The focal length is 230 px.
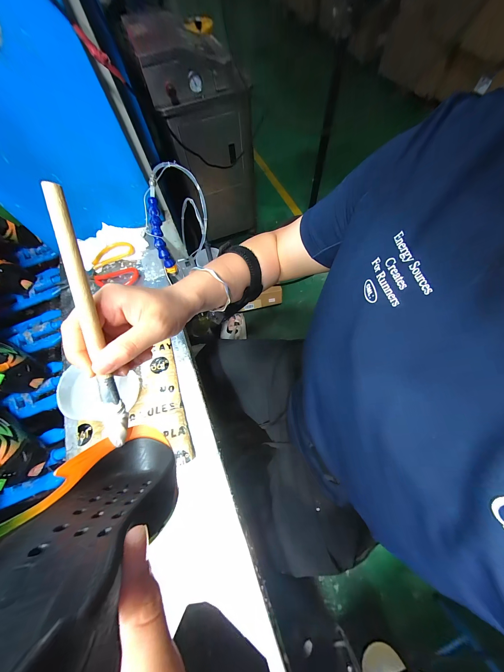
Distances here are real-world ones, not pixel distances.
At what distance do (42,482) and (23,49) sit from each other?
2.178ft

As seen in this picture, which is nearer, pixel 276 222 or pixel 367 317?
pixel 367 317

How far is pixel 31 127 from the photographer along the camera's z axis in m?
0.386

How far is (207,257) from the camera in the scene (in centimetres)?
61.1

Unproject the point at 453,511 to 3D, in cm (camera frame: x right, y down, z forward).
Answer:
(10.6, 9.3, 12.0)

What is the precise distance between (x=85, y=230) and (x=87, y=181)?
0.115 m

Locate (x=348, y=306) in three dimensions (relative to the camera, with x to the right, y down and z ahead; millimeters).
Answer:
(83, -25, 196)

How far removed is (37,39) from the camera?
319mm

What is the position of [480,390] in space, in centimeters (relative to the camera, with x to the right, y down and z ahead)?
(12.2, 2.9, 12.1)

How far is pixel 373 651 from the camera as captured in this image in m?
0.381

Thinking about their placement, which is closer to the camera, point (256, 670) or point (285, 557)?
point (256, 670)

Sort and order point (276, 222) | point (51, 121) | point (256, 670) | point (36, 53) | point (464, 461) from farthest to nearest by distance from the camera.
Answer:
point (276, 222), point (51, 121), point (36, 53), point (256, 670), point (464, 461)

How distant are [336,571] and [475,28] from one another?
5.356 ft

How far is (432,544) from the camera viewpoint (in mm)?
131

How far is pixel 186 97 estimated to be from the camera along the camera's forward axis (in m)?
0.993

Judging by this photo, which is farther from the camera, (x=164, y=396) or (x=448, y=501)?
(x=164, y=396)

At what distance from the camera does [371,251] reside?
0.574 ft

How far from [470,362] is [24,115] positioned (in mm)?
666

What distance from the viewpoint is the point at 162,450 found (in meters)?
0.199

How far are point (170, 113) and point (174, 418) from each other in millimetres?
1268

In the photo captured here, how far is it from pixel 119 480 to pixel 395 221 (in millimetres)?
286

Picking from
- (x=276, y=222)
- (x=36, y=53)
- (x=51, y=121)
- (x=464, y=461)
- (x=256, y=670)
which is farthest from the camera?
(x=276, y=222)

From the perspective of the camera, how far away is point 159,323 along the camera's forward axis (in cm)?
18.1
